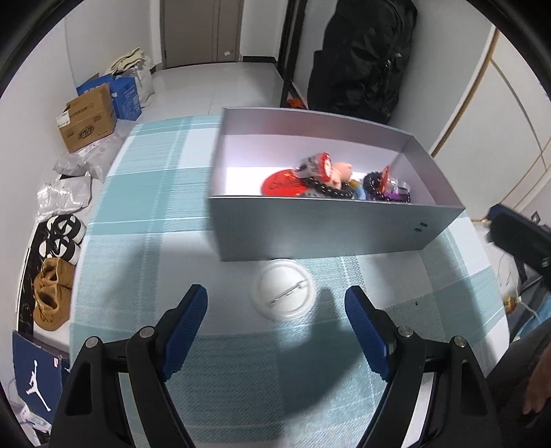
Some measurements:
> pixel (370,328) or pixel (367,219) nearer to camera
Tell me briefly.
Going with pixel (370,328).
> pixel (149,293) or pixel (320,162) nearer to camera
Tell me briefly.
Going with pixel (149,293).
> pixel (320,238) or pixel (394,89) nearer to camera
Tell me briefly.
Going with pixel (320,238).
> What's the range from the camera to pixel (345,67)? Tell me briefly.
About 0.330 m from the camera.
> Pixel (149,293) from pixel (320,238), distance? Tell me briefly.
I get 0.116 m.
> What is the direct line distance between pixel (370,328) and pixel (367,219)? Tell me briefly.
0.061 m
